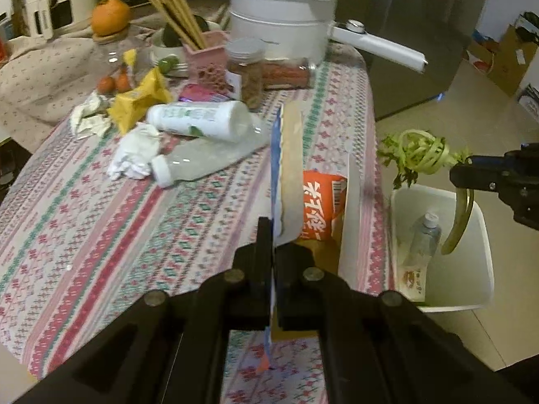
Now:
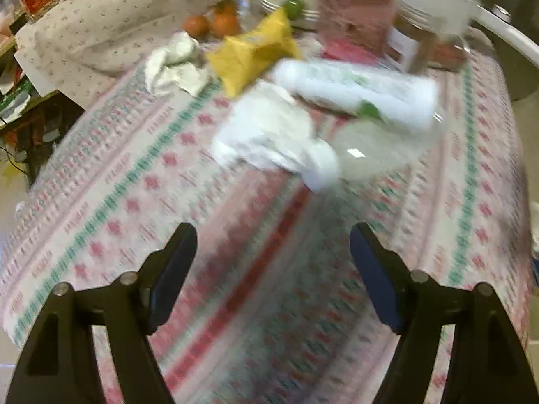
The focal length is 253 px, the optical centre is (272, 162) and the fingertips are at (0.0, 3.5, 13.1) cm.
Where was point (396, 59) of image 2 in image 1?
[231, 90]
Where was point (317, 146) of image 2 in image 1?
[156, 159]
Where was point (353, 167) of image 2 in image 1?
[180, 169]
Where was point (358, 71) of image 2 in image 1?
[189, 106]
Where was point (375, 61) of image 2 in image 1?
[211, 96]
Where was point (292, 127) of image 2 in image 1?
[145, 149]
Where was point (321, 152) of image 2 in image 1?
[158, 163]
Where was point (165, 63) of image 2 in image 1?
[82, 116]
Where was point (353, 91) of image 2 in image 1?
[184, 120]
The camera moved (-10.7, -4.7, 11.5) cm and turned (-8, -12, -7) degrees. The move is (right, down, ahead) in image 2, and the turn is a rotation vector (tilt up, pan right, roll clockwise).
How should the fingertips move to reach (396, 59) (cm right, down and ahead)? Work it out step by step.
Match in image 1: (231, 90)
Lens distortion: too large to triangulate
Depth by eye ≈ 24.0 cm
Right of the camera ≈ 13.7 cm
Down from the camera ≈ -11.5 cm
From the fingertips = (right, down, depth) − fingertips = (13.7, -11.5, 24.0) − (0.0, 3.5, 13.1) = (13.7, -15.0, 10.9) cm
Would the fingertips close on that exact spot? no
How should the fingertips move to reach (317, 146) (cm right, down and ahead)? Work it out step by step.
Match in image 1: (156, 159)
Lens distortion: too large to triangulate
Depth by eye ≈ 18.4 cm
Right of the camera = (x − centre x) × depth / focal length = (317 − 272) × 18.4 / 253 = 3.3 cm
Down from the camera = (y − centre y) × depth / focal length = (146 − 162) × 18.4 / 253 = -1.2 cm
From the fingertips = (right, down, depth) − fingertips = (3.3, -1.2, 18.4) − (0.0, 3.5, 13.1) = (3.3, -4.7, 5.3) cm
Would the fingertips close on that exact spot? no
